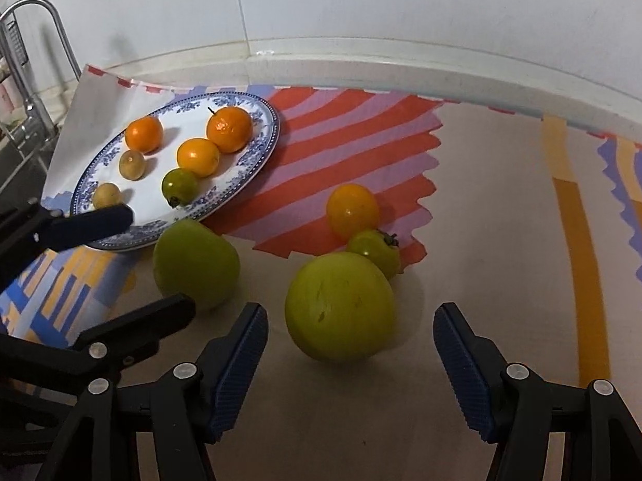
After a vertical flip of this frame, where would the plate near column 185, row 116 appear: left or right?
left
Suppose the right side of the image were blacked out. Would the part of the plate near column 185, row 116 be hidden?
no
